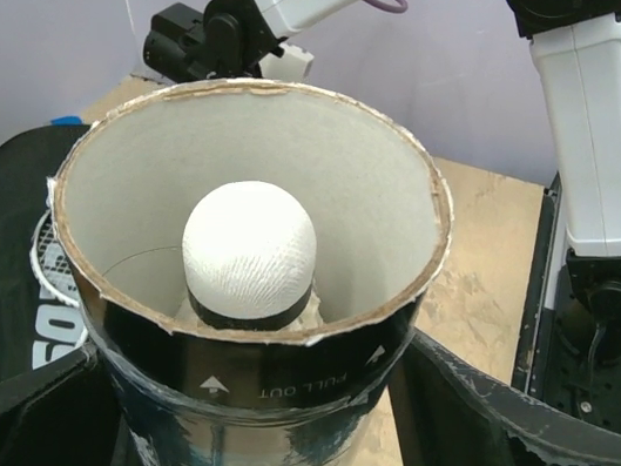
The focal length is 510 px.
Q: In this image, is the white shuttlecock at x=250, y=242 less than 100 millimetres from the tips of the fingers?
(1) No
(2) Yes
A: (2) Yes
